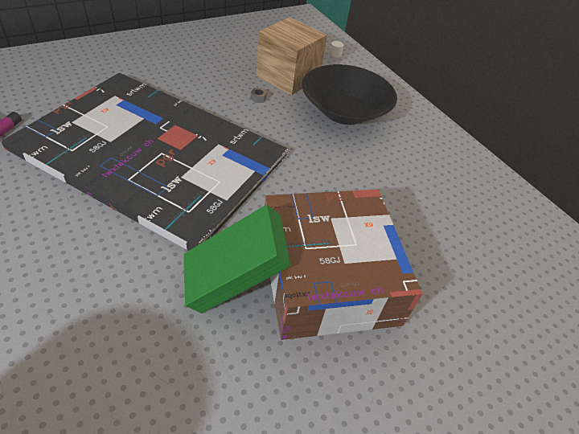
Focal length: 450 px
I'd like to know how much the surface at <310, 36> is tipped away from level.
0°.

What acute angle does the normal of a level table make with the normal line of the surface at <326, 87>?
45°.

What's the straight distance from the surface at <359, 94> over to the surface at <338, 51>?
9 cm.

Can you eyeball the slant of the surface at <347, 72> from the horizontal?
46°.

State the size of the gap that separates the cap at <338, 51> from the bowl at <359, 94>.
7 cm.

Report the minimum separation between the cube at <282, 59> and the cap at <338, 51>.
5 cm.

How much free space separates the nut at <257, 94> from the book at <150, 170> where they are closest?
6 cm.

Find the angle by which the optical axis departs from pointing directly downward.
42°.

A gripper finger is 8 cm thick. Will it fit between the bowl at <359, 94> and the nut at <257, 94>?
No.

